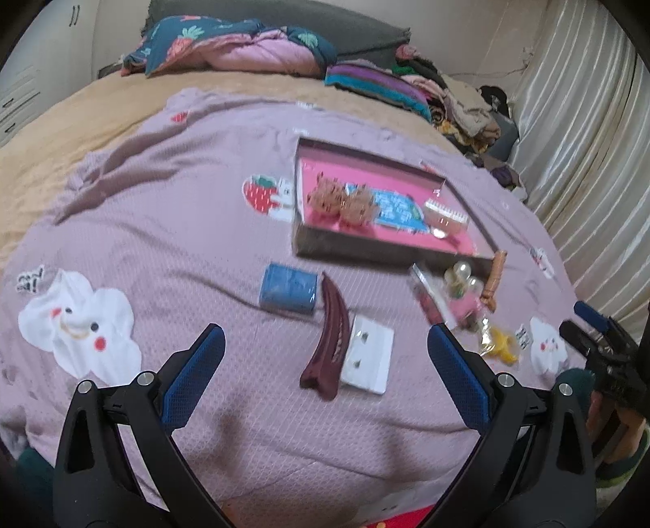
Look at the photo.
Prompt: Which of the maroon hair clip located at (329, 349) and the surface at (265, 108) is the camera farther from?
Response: Of the maroon hair clip located at (329, 349) and the surface at (265, 108), the one with the larger depth is the surface at (265, 108).

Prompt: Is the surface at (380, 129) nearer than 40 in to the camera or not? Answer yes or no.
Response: yes

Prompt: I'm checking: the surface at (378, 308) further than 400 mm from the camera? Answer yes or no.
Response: no

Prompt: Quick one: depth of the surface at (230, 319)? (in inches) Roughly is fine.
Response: From the lens, the surface at (230, 319) is about 7 in away.

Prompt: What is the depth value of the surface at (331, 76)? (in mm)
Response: The depth of the surface at (331, 76) is 980 mm.

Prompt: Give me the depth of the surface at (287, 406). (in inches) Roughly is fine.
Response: The depth of the surface at (287, 406) is 6 in.

